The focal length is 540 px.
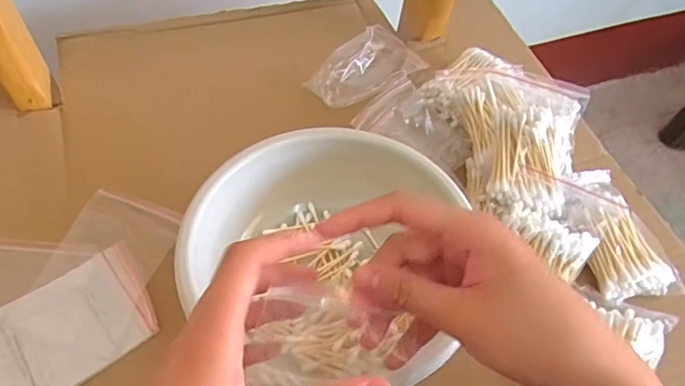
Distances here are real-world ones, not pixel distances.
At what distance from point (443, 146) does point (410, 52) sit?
134 mm

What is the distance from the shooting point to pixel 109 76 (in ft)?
1.638

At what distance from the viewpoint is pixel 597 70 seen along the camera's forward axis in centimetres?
124.1

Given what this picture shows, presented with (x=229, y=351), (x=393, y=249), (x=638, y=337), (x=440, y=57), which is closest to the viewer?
(x=229, y=351)

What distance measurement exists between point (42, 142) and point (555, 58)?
45.26 inches

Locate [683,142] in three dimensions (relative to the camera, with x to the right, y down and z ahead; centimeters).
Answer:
(70.1, -10.3, 110.0)

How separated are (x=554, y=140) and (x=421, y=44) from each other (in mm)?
199

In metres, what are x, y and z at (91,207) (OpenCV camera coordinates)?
(-0.199, 0.011, 0.424)

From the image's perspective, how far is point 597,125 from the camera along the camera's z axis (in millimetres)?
1132

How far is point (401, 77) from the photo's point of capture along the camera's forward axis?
50.2 centimetres

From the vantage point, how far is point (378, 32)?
1.767 ft

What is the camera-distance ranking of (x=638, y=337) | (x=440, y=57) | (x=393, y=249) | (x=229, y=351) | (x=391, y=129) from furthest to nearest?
(x=440, y=57)
(x=391, y=129)
(x=638, y=337)
(x=393, y=249)
(x=229, y=351)

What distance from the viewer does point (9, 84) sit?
0.436 m

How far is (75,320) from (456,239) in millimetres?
285

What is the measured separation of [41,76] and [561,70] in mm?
1142

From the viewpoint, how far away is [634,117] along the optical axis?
1.135 meters

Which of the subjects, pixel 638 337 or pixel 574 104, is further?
pixel 574 104

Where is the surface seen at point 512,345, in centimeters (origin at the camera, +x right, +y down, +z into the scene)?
(7.0, 6.2, 22.0)

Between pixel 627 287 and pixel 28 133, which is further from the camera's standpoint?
pixel 28 133

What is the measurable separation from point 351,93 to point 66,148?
0.831 ft

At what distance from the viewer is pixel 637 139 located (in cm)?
110.7

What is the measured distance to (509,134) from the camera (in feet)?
1.349

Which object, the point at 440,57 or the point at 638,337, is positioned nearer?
the point at 638,337
